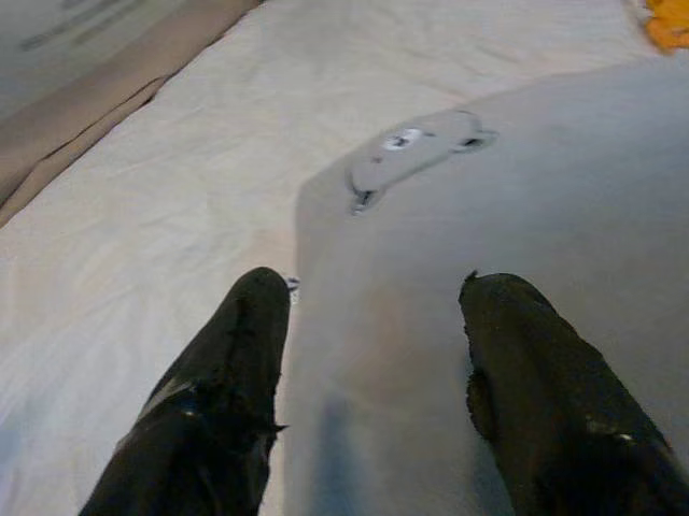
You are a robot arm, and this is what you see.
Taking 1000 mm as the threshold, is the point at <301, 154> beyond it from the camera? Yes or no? No.
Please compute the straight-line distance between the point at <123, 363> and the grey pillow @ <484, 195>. Measured point to point, the point at <123, 363> and the grey pillow @ <484, 195> are 280 mm apart.
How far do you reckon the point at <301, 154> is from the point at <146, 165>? A straight line from the point at <301, 154> to the point at <146, 165> would be 194 mm long.
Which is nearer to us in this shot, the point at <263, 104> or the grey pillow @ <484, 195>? Between the point at <263, 104> and the grey pillow @ <484, 195>, the one that comes first in depth is the grey pillow @ <484, 195>.
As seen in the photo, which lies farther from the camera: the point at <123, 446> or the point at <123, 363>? Seen from the camera, of the point at <123, 446> and the point at <123, 363> the further one is the point at <123, 363>.
